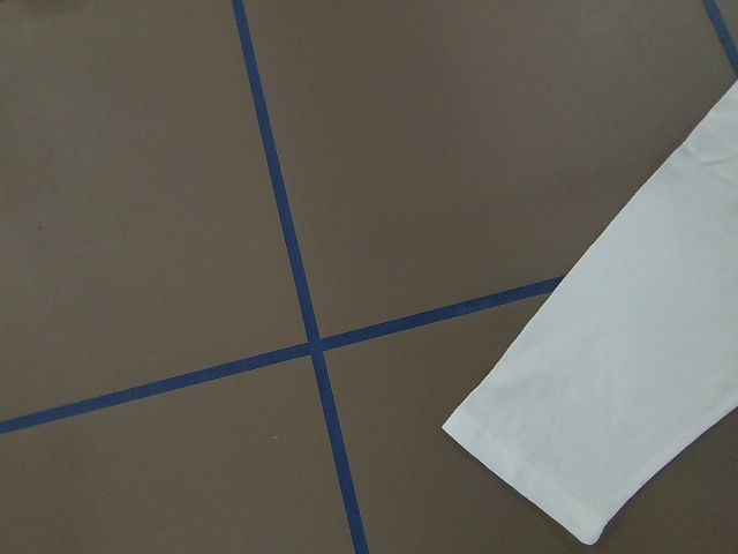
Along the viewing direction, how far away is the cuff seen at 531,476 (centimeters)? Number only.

39.1

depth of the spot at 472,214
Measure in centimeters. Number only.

43.8

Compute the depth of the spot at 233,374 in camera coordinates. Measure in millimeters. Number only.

424

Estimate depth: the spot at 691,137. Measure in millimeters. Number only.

436

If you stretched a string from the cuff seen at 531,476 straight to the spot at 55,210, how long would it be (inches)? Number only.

17.6

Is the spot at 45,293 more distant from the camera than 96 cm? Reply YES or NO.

NO

